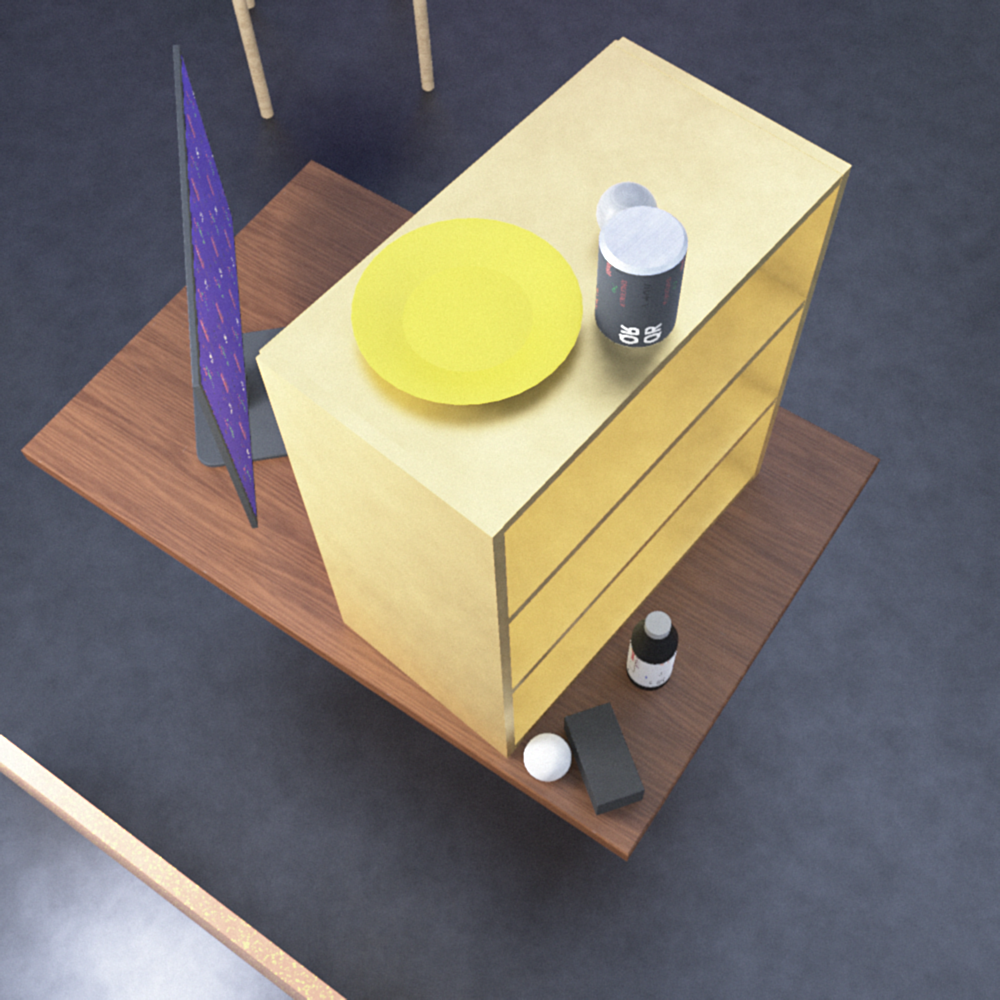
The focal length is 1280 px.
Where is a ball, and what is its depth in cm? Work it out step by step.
Pixel: (547, 757)
Endpoints: (547, 733), (547, 780)
Size in the image = 780 − 733 = 47 px
Physical size ≈ 5.5 cm
Distance = focal length × physical size ÷ size in the image = 1280 × 5.5 ÷ 47 = 149.8 cm
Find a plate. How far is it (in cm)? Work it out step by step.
Pixel: (467, 311)
Endpoints: (351, 311), (582, 311)
Size in the image = 582 − 351 = 231 px
Physical size ≈ 20.7 cm
Distance = focal length × physical size ÷ size in the image = 1280 × 20.7 ÷ 231 = 114.7 cm
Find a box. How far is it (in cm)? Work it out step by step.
Pixel: (603, 758)
Endpoints: (585, 710), (622, 806)
Size in the image = √((622 − 585)² + (806 − 710)²) = 103 px
Physical size ≈ 12.2 cm
Distance = focal length × physical size ÷ size in the image = 1280 × 12.2 ÷ 103 = 151.6 cm
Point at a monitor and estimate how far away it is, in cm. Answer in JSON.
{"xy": [219, 317], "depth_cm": 158.4}
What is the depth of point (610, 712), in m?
1.553
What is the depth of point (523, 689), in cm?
160.0
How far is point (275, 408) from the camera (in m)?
1.215
